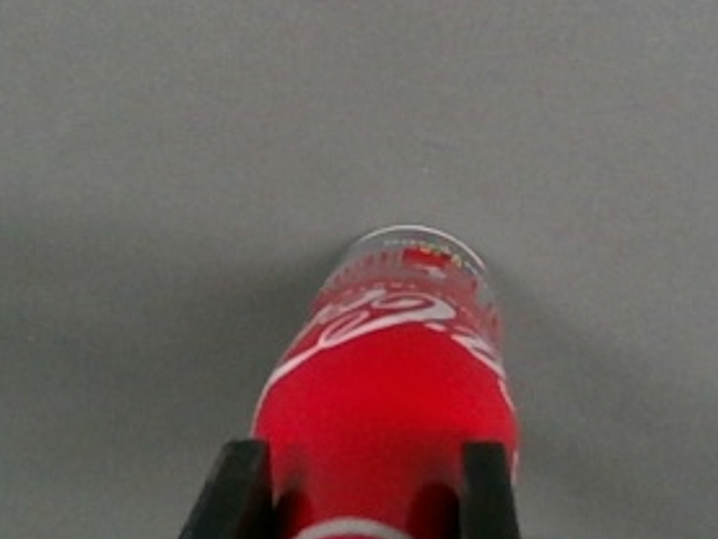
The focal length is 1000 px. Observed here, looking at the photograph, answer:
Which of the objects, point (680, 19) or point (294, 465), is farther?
point (680, 19)

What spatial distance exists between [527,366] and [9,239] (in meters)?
0.162

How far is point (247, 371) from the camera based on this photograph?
313 millimetres

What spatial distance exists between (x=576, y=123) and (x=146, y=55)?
129 mm

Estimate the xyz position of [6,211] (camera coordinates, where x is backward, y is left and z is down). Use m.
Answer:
(-0.309, 0.107, -0.018)

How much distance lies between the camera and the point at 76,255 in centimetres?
31.0

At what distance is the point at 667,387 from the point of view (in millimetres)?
303

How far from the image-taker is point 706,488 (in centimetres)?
30.9

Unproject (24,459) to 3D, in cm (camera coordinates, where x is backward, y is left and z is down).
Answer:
(-32.5, 10.4, 5.8)

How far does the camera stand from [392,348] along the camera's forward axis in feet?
0.621

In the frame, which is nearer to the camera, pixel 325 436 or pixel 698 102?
pixel 325 436

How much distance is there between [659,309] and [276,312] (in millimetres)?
115

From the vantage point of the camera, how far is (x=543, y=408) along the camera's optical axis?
1.010 feet

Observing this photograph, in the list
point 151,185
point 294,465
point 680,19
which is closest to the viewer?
point 294,465

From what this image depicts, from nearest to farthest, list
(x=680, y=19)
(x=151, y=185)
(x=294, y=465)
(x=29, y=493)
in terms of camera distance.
(x=294, y=465), (x=680, y=19), (x=151, y=185), (x=29, y=493)

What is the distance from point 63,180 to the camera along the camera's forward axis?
1.001 feet

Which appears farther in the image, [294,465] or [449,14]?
[449,14]

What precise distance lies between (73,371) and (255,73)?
10.8 centimetres

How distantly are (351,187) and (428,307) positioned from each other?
0.299ft

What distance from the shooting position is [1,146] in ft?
0.999

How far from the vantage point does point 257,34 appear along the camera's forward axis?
0.291 meters

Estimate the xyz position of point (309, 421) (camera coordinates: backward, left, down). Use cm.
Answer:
(-17.1, 0.8, 2.5)

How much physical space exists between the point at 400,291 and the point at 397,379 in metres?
0.049
